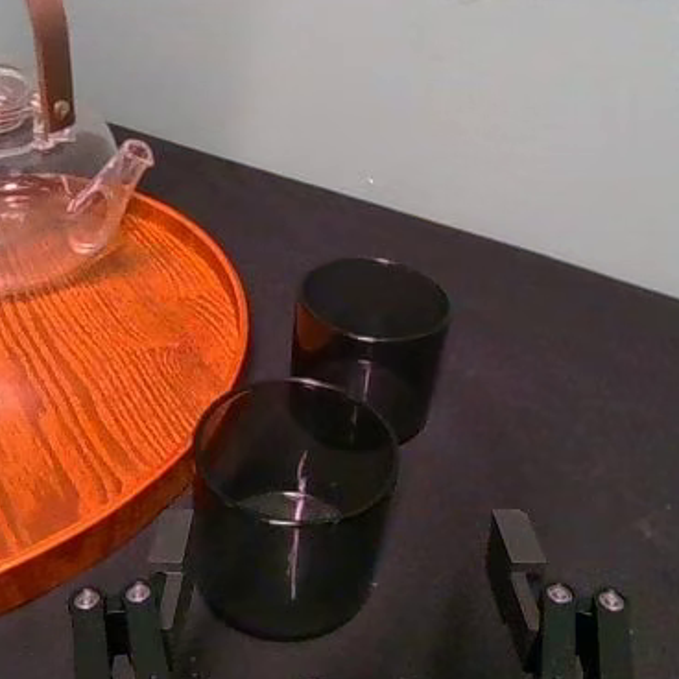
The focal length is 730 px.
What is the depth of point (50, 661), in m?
0.22
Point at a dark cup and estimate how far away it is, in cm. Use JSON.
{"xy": [296, 460], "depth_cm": 27.4}
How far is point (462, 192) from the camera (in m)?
0.49
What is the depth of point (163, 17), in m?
0.54
